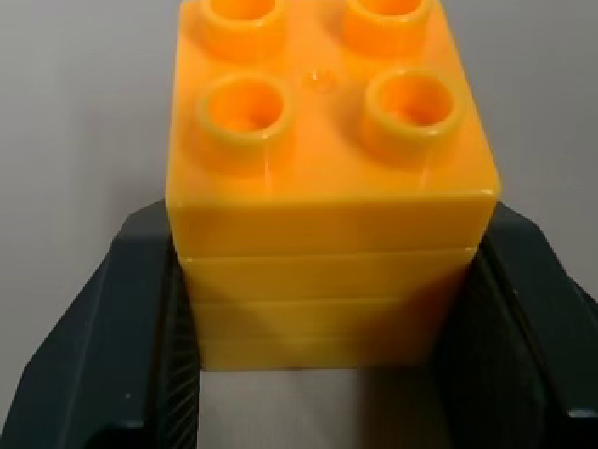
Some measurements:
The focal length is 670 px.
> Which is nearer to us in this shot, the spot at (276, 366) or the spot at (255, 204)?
The spot at (255, 204)
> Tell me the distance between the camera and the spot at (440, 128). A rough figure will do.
65 mm
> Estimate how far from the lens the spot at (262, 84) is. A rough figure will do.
70 mm
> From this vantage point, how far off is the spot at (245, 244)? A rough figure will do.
70 mm
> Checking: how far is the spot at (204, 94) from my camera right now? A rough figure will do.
68 mm
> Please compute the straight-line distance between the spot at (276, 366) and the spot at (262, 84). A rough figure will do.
38 mm
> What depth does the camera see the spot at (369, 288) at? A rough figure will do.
79 mm
